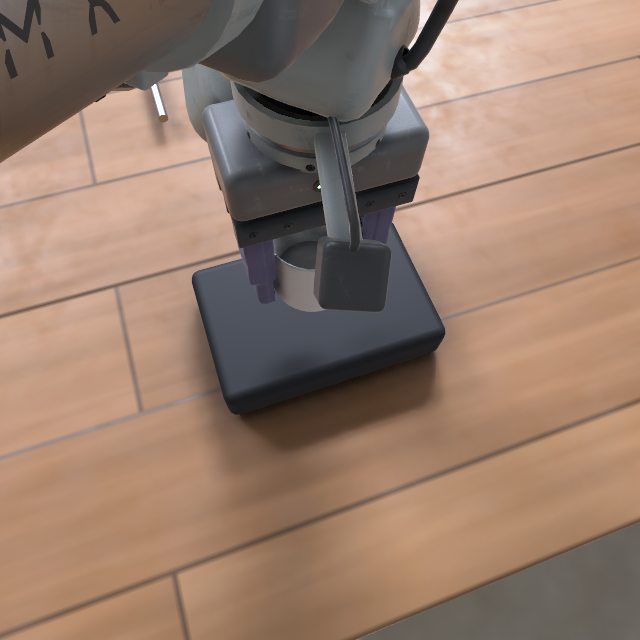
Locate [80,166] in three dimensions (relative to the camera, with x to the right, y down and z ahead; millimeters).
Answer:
(-238, -153, 511)

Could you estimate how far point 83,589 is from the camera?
351 mm

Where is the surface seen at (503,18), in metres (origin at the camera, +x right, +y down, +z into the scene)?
(0.225, -0.369, 0.630)

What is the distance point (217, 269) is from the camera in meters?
0.418

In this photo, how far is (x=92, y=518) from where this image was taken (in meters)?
0.371

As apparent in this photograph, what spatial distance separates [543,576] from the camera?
104.2 cm

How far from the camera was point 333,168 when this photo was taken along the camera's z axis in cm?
19.0

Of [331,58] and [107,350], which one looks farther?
[107,350]

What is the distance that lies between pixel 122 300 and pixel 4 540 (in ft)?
0.652

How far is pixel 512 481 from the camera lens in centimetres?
39.0

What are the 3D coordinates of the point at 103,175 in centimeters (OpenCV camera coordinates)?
(-21.3, -14.2, 50.7)

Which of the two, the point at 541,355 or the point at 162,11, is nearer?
the point at 162,11

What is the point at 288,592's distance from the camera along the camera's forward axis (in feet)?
1.161

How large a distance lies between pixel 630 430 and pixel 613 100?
1.242 feet

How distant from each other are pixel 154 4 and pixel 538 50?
65.9cm

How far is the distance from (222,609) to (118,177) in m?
0.394

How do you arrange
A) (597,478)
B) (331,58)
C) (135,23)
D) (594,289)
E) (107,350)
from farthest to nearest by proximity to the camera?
1. (594,289)
2. (107,350)
3. (597,478)
4. (331,58)
5. (135,23)

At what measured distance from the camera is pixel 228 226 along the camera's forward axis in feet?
1.590

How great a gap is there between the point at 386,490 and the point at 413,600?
74 millimetres

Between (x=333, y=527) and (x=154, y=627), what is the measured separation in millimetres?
135

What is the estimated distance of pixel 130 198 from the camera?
496mm

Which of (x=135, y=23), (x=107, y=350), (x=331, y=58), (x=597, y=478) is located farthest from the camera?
(x=107, y=350)

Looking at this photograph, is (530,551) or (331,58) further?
(530,551)
